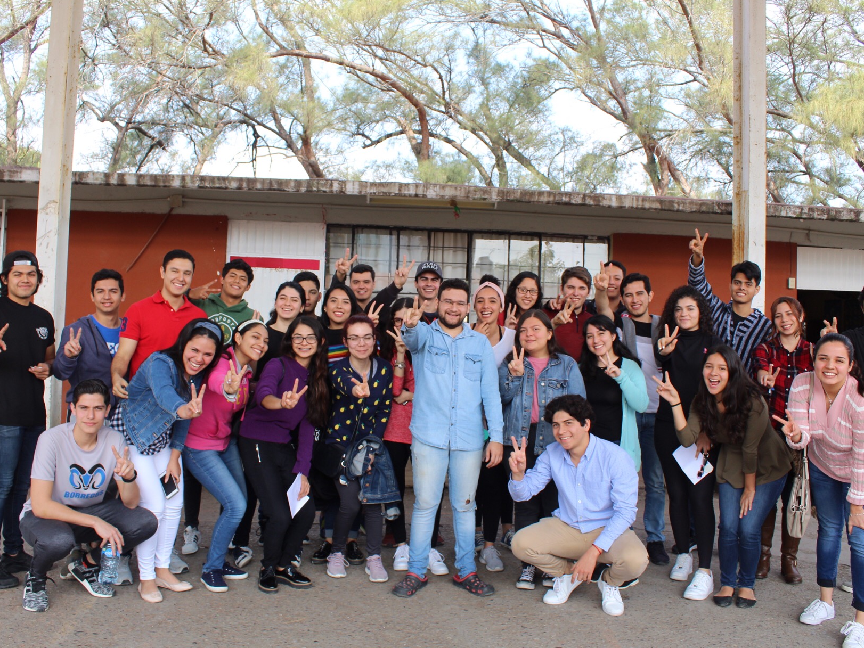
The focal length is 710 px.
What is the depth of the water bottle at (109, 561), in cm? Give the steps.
Edge pixels: (109, 543), (104, 584)
Actual span ≈ 21.4 cm
Span in the image = sqrt((109 - 104)^2 + (584 - 543)^2) = 41 px
Depth = focal length * actual span / span in the image = 710 * 21.4 / 41 = 370.6 cm
